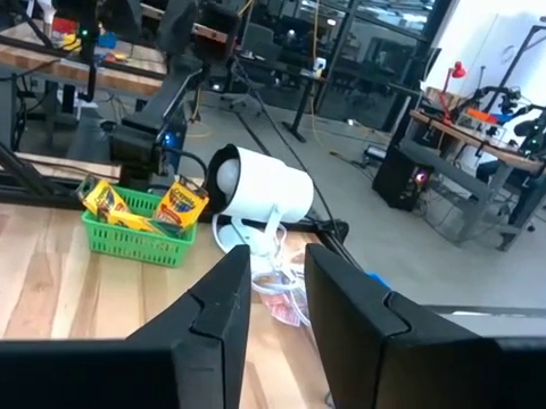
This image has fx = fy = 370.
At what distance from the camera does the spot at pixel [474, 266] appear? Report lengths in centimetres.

305 centimetres, roughly.

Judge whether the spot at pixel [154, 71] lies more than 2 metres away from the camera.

Nope

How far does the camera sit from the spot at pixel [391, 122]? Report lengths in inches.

211 inches or so.

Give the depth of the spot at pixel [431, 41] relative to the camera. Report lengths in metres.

4.83 metres, roughly.

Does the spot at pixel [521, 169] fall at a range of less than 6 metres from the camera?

Yep

